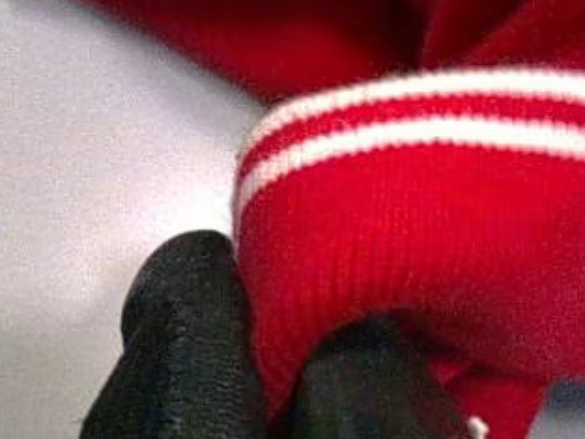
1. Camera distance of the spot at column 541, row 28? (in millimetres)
85
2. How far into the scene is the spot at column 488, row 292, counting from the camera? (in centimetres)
7.4
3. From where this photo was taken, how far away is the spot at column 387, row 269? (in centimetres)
6.8
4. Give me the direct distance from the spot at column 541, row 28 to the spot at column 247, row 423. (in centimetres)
5.3
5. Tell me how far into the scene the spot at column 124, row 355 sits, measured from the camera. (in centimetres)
6.8
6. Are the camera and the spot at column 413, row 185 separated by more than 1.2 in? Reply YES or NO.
YES
